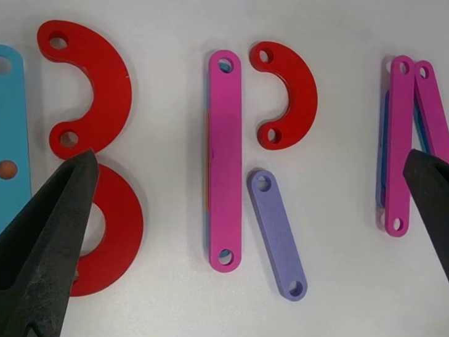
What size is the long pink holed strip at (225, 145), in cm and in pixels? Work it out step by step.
Physical size ≈ 13.1 cm
Edges: (225, 50), (225, 272)
Size in the image = 272 - 50 = 222 px
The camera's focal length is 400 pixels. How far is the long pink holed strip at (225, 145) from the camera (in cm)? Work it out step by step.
Distance from the camera = focal length * physical size / size in the image = 400 * 13.1 / 222 = 23.6 cm
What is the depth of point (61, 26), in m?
0.204
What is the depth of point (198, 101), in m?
0.240
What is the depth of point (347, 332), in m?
0.278
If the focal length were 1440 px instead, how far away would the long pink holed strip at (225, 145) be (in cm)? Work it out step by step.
Distance from the camera = focal length * physical size / size in the image = 1440 * 13.1 / 222 = 85.0 cm
